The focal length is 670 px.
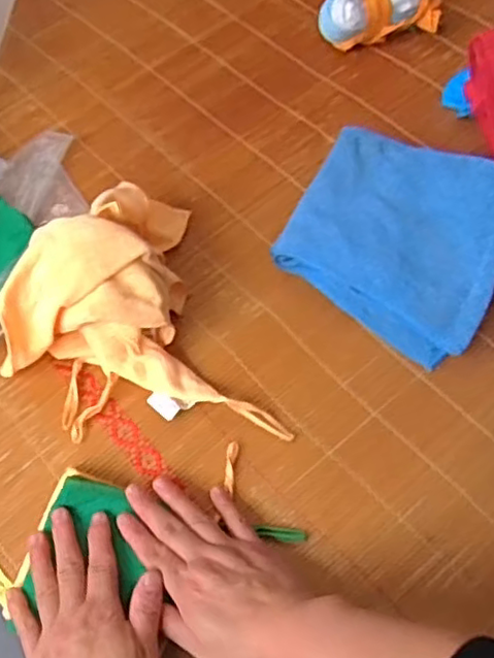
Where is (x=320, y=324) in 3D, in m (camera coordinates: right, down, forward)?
(0.061, -0.002, 0.585)

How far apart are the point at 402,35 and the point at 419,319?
1.281ft

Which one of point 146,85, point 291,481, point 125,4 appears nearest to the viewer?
point 291,481

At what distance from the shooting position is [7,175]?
65.7 centimetres

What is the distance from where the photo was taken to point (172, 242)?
619mm

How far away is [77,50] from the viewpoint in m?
0.79

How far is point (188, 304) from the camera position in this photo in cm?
59.5

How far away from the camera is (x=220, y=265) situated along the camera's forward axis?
621 mm

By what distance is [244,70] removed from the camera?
76.6 cm

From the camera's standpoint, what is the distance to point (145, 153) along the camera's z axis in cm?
70.0

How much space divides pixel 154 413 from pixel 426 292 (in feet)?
0.80

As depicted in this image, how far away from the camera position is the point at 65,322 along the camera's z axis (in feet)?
1.68

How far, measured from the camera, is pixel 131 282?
508mm

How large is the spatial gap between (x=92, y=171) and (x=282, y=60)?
0.25 m

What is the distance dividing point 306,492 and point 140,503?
0.13m

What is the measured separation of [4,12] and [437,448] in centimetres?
68.6

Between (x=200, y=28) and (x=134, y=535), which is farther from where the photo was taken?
(x=200, y=28)

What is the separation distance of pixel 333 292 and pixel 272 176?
0.15 meters

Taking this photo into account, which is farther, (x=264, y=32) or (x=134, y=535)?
(x=264, y=32)

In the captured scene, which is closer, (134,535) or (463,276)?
(134,535)

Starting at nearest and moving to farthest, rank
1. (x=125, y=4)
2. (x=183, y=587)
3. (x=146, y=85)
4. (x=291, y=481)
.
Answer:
1. (x=183, y=587)
2. (x=291, y=481)
3. (x=146, y=85)
4. (x=125, y=4)

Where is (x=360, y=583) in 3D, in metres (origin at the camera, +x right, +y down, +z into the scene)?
(0.082, 0.185, 0.478)

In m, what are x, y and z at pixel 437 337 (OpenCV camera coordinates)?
(0.153, 0.010, 0.569)
